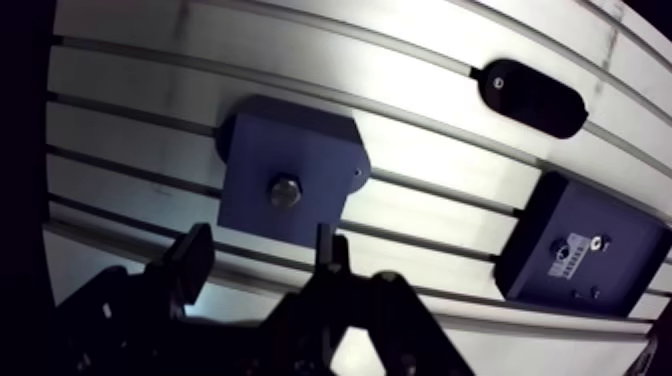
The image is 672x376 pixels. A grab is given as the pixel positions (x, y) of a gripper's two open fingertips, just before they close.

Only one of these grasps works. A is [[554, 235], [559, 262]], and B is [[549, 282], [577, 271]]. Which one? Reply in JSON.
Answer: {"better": "A", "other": "misses"}

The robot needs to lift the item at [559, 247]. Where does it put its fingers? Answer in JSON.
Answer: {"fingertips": [[545, 262], [571, 232]]}

